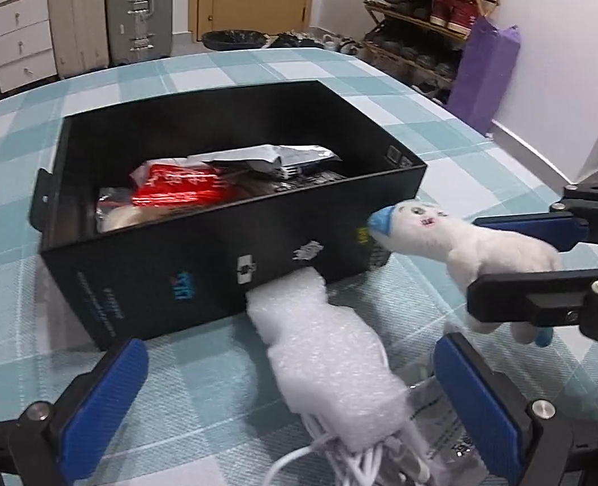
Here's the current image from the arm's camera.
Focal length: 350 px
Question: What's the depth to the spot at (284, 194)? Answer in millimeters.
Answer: Around 141mm.

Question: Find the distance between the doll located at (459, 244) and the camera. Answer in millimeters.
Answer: Its depth is about 127mm.

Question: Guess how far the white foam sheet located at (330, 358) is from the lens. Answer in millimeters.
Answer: Roughly 127mm.

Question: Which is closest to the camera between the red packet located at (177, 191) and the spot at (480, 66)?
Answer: The red packet located at (177, 191) is nearer the lens.

